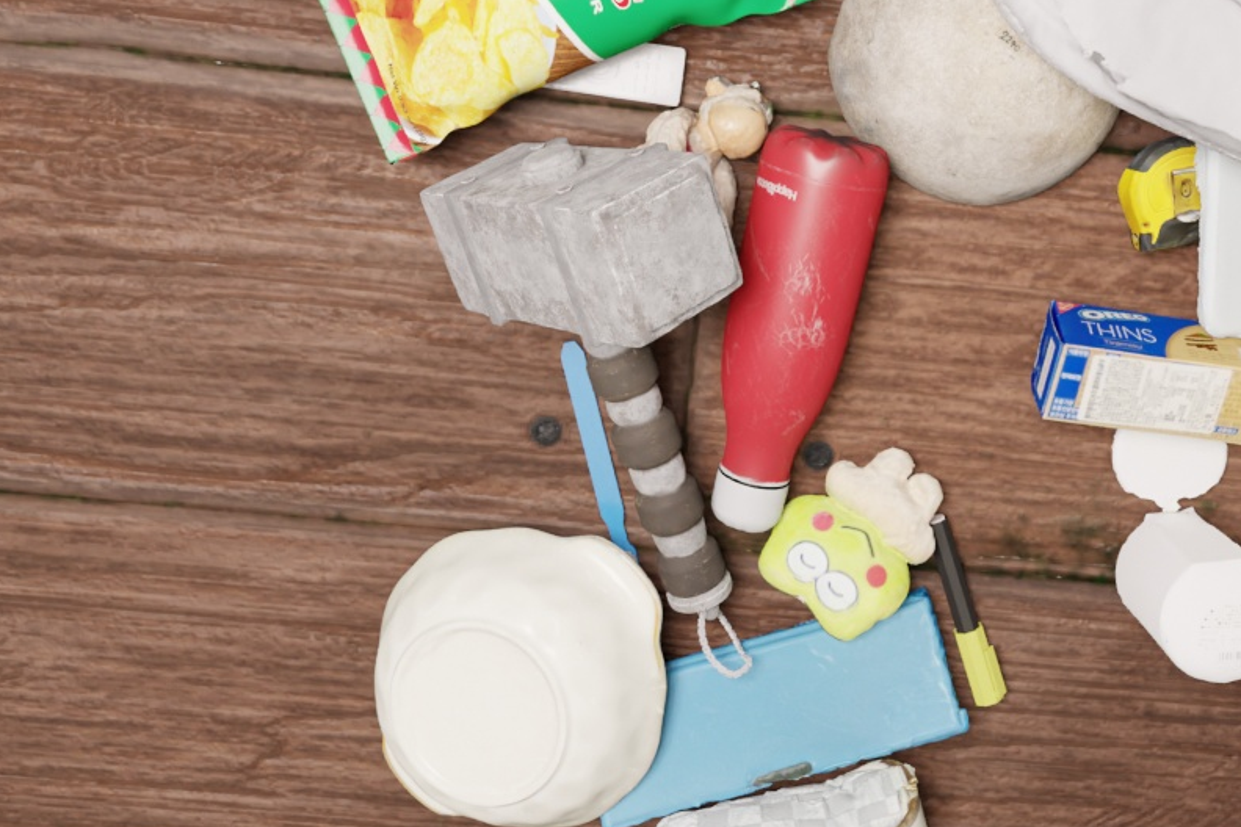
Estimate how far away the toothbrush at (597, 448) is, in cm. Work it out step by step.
Edges: (569, 340), (623, 551)
Real size parallel to the image plane ≈ 13.1 cm
Size in pixels = √((623 − 569)² + (551 − 340)²) = 218 px
Focal length ≈ 1440 px
Distance from the camera = focal length × real size ÷ size in pixels = 1440 × 13.1 ÷ 218 = 86.5 cm
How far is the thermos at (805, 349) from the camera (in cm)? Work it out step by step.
Edges: (833, 136), (733, 529)
Real size parallel to the image plane ≈ 23.5 cm
Size in pixels = √((833 − 733)² + (529 − 136)²) = 406 px
Distance from the camera = focal length × real size ÷ size in pixels = 1440 × 23.5 ÷ 406 = 83.3 cm
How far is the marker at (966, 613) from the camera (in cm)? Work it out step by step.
Edges: (938, 514), (993, 705)
Real size parallel to the image plane ≈ 12.4 cm
Size in pixels = √((993 − 938)² + (705 − 514)²) = 199 px
Distance from the camera = focal length × real size ÷ size in pixels = 1440 × 12.4 ÷ 199 = 89.7 cm
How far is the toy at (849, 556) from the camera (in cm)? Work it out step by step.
Edges: (907, 452), (786, 594)
Real size parallel to the image plane ≈ 11.3 cm
Size in pixels = √((907 − 786)² + (594 − 452)²) = 187 px
Distance from the camera = focal length × real size ÷ size in pixels = 1440 × 11.3 ÷ 187 = 87.0 cm
